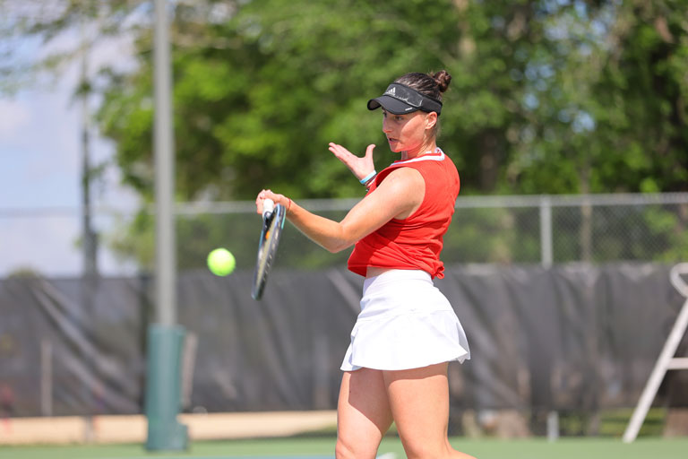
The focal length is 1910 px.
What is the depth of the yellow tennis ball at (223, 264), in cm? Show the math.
Opposite edges: (206, 262), (235, 262)
True size ~ 11.3 cm
Size in pixels = 235 - 206 = 29 px
Depth = focal length * true size / size in pixels = 1910 * 11.3 / 29 = 744.2 cm
